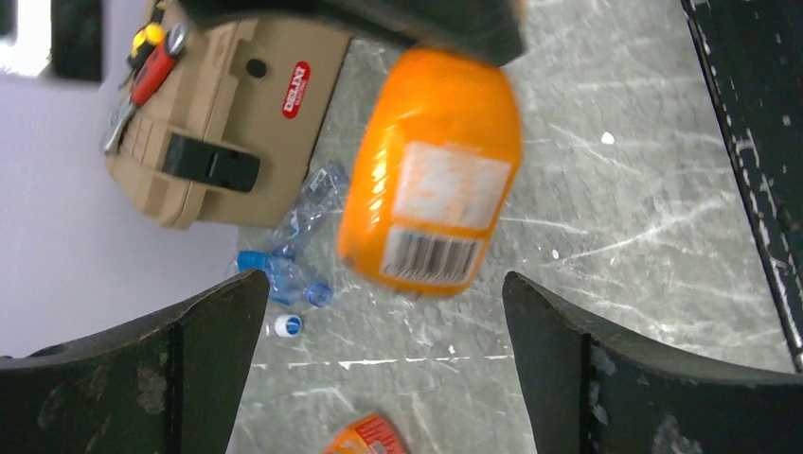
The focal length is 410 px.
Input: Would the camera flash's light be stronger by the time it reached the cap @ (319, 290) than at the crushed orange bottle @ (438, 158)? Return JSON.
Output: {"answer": "no"}
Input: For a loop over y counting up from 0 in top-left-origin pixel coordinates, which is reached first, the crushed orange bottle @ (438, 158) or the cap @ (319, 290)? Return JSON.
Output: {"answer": "the crushed orange bottle"}
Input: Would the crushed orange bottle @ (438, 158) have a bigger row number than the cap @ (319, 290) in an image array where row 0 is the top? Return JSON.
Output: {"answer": "no"}
